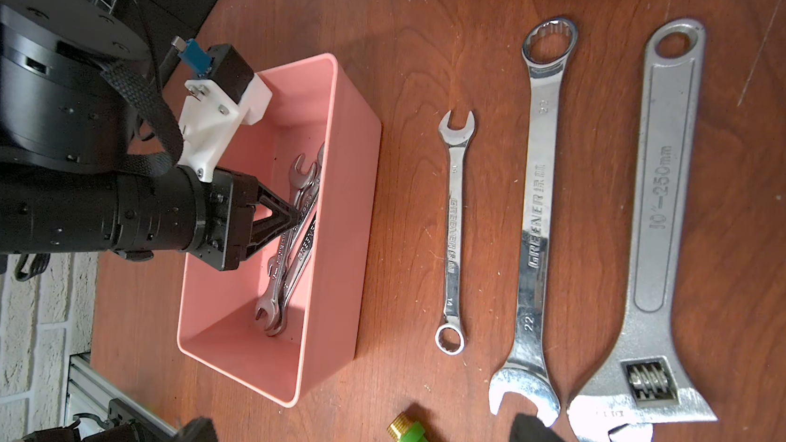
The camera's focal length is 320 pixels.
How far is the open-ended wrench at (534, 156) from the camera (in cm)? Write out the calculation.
Actual span ≈ 24.1 cm
Edge pixels: (524, 396), (541, 23)
Span in pixels = √((541 - 524)² + (396 - 23)²) = 373 px
Depth = focal length · actual span / span in pixels = 320 · 24.1 / 373 = 20.7 cm
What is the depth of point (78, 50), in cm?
14.3
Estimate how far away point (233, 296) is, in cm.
33.3
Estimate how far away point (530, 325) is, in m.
0.212
